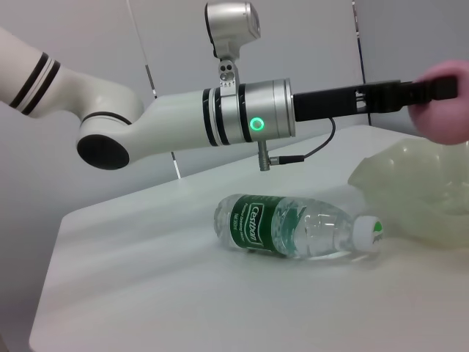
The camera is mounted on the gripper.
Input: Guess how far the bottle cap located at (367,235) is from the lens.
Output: about 397 millimetres
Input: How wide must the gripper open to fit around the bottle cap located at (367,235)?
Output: about 28 millimetres
